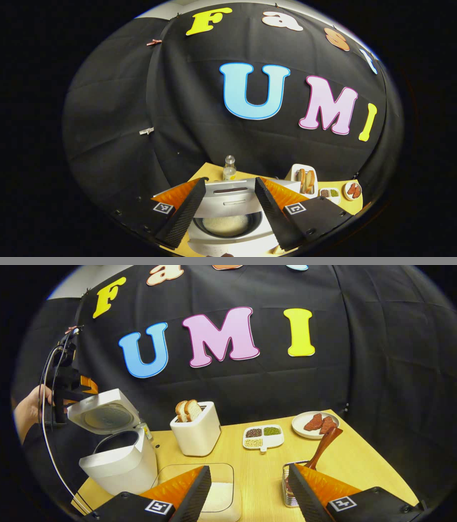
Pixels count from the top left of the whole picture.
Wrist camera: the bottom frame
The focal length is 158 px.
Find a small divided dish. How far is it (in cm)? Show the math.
Position in the image: (263, 437)
Opposite edges: (242, 441), (284, 436)
Size in pixels = √((284 − 242)² + (441 − 436)²) = 42 px
True size ≈ 16.1 cm
Distance from the camera = focal length × true size / size in pixels = 158 × 16.1 / 42 = 60.6 cm
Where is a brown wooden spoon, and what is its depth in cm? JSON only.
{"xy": [323, 446], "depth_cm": 29.1}
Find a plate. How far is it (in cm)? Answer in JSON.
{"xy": [300, 423], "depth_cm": 66.3}
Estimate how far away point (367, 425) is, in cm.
76.0
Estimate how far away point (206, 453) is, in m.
0.538
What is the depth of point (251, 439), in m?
0.599
